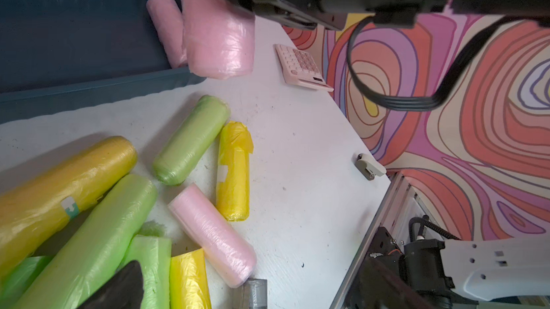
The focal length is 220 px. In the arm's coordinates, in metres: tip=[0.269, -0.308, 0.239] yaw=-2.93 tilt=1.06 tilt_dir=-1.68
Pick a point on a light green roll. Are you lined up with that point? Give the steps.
Light green roll: at (150, 249)
Spot straight below the gripper: (165, 277)
Error right in the image ≈ -0.020 m
Error up in the image ≈ 0.024 m
Image right, in the arm's axes = (cos(yaw), sin(yaw)) = (cos(-2.93), sin(-2.93)) = (-0.978, -0.210)
Image up, in the arm's axes = (-sin(yaw), cos(yaw)) = (0.210, -0.978)
Move = error right · image right + error up · image up = -0.020 · (-0.978, -0.210) + 0.024 · (0.210, -0.978) = (0.025, -0.019) m
Goal = tip + move = (0.269, -0.308) + (0.025, -0.019) = (0.294, -0.327) m
Distance to move = √(0.025² + (-0.019)²) = 0.031 m
Lined up (within 0.02 m)? 0.031 ≥ 0.02, so no
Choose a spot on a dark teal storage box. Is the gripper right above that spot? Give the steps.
Dark teal storage box: at (45, 38)
Spot straight below the gripper: (165, 277)
Error right in the image ≈ -0.200 m
Error up in the image ≈ 0.270 m
Image right, in the arm's axes = (cos(yaw), sin(yaw)) = (cos(-2.93), sin(-2.93)) = (-0.978, -0.210)
Image up, in the arm's axes = (-sin(yaw), cos(yaw)) = (0.210, -0.978)
Move = error right · image right + error up · image up = -0.200 · (-0.978, -0.210) + 0.270 · (0.210, -0.978) = (0.252, -0.222) m
Goal = tip + move = (0.269, -0.308) + (0.252, -0.222) = (0.521, -0.530) m
Distance to move = √(0.252² + (-0.222)²) = 0.336 m
Lined up (within 0.02 m)? 0.336 ≥ 0.02, so no
